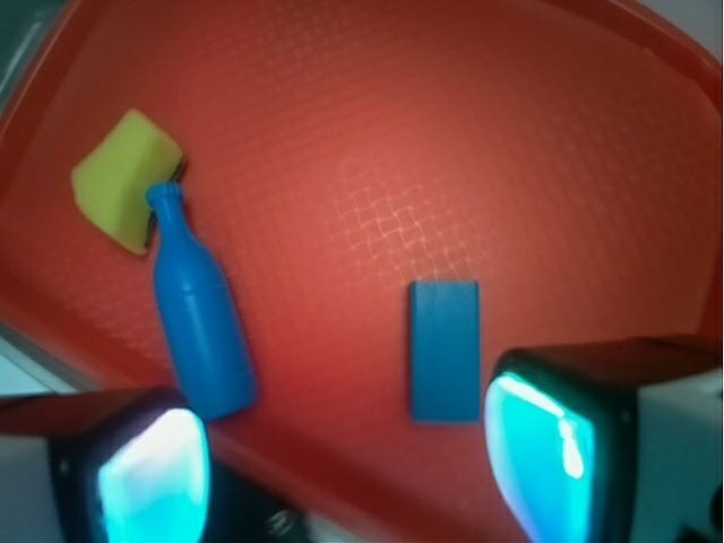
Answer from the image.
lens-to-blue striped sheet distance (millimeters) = Can't see any blue striped sheet
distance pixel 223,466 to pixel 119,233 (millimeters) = 120
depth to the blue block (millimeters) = 169
